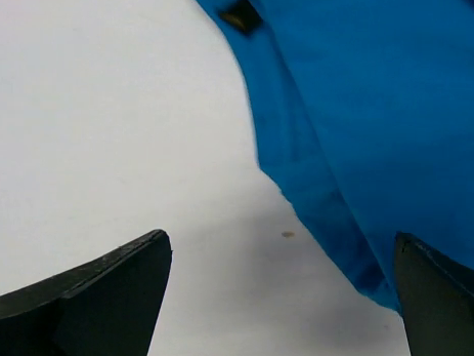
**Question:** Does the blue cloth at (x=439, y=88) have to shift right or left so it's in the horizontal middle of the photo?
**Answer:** Left.

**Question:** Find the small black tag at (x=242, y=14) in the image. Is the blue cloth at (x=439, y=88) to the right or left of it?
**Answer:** Right.

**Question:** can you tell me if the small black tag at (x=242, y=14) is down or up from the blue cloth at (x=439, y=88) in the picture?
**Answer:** Up.

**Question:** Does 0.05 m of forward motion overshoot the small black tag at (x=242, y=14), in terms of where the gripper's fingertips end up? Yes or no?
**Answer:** No.

